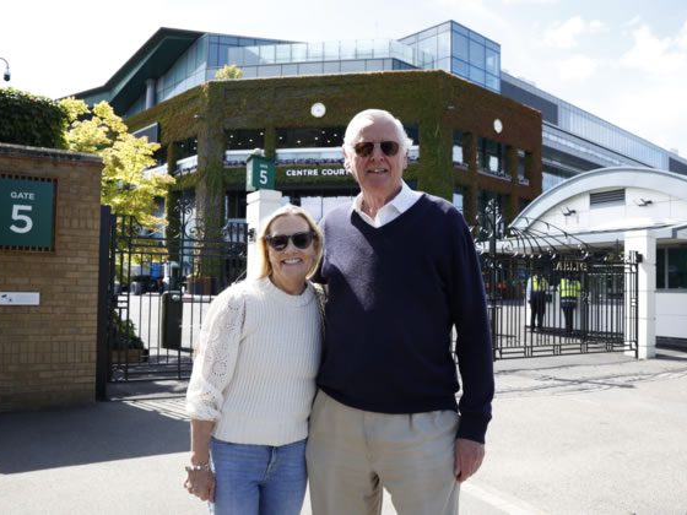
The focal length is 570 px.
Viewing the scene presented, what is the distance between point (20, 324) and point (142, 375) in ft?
8.76

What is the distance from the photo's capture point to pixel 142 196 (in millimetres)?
13943

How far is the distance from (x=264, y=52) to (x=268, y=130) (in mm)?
12180

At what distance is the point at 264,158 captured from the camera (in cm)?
1017

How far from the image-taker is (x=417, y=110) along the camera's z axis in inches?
1206

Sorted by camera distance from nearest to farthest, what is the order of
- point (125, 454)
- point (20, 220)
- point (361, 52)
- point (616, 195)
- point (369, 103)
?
point (125, 454)
point (20, 220)
point (616, 195)
point (369, 103)
point (361, 52)

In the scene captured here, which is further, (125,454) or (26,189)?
(26,189)

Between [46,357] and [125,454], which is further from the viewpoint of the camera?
[46,357]

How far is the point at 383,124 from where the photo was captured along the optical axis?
2.37m

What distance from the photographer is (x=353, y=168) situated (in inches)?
96.5

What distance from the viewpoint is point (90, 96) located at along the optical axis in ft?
173

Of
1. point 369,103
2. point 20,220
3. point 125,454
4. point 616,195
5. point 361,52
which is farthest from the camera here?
point 361,52

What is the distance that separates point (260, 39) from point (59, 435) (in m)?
45.4

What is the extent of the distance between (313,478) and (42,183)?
566cm

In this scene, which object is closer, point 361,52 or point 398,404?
point 398,404

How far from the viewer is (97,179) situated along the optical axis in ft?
22.6

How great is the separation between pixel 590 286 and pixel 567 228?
7.12 ft

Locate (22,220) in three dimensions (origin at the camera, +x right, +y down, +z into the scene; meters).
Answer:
(-3.57, -0.42, 6.45)

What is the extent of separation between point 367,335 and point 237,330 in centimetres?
49

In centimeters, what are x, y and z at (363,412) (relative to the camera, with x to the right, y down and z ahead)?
(8, 59, 218)

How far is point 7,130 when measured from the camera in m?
7.39

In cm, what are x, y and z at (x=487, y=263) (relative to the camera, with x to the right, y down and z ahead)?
(276, 11, 1086)

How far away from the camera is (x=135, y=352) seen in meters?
9.70
